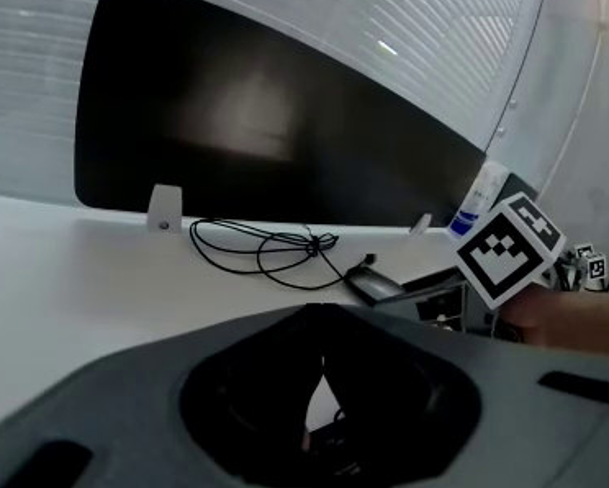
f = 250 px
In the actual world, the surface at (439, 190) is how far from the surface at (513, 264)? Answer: roughly 0.427 meters
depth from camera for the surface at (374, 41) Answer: The depth is 0.275 meters.
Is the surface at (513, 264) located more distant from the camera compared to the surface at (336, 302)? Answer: no
